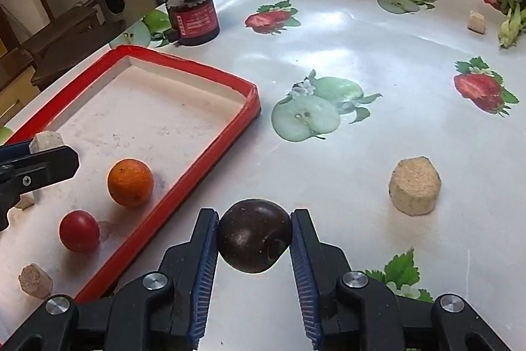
Question: Would tapping the red tomato @ (78, 228) from the left move it closer to the middle of the image?
A) no
B) yes
Answer: B) yes

Question: A tray lid slides in from the camera's right side. Which is hidden first: the red tomato @ (78, 228) or the dark purple round plum @ (253, 232)?
A) the red tomato
B) the dark purple round plum
Answer: B) the dark purple round plum

Question: First claim: the red tomato @ (78, 228) is not nearer the camera than the dark purple round plum @ (253, 232). Second claim: the dark purple round plum @ (253, 232) is not nearer the camera than the red tomato @ (78, 228). Which is mistaken, the first claim or the second claim?
A) the first claim
B) the second claim
Answer: B) the second claim

Question: If the gripper traveled in a straight line from the camera to each object, which trip would be longer, the dark purple round plum @ (253, 232) or the red tomato @ (78, 228)?
A) the dark purple round plum
B) the red tomato
Answer: B) the red tomato

Question: Would a gripper entering from the right border of the photo reach the red-rimmed white tray @ (170, 112) sooner than one entering from the left border?
A) yes
B) no
Answer: B) no

